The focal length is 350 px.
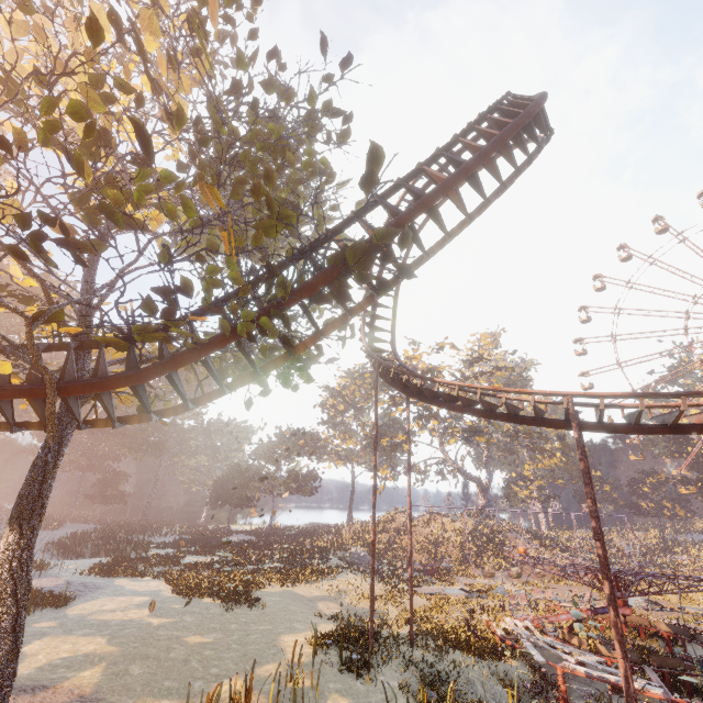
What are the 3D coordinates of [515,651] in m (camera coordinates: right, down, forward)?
(7.33, 13.40, 15.68)

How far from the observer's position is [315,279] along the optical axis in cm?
846

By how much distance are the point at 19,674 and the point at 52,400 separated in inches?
364

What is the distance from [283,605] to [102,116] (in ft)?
74.0

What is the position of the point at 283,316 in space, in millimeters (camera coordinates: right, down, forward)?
(-1526, -782, 7941)

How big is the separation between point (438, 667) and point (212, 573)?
17.1 m

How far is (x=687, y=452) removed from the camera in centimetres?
5412

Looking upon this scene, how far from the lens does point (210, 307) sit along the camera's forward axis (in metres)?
7.46

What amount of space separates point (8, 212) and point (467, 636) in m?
22.2

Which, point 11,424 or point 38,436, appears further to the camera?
point 38,436

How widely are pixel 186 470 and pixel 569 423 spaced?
68.9 m

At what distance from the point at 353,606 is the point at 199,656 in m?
10.9

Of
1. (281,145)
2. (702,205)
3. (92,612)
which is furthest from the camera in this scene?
(702,205)

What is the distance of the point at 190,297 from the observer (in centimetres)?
716

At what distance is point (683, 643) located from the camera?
16906mm

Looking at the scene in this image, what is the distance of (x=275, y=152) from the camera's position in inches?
324

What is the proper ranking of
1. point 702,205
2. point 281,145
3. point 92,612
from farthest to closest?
point 702,205 > point 92,612 > point 281,145

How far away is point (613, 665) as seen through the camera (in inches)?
602

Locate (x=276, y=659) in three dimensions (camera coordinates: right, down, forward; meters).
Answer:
(-2.71, 11.11, 12.68)

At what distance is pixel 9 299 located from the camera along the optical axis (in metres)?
43.0

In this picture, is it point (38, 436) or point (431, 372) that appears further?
point (38, 436)

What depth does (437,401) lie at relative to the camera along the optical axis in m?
15.4

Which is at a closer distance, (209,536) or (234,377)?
(234,377)
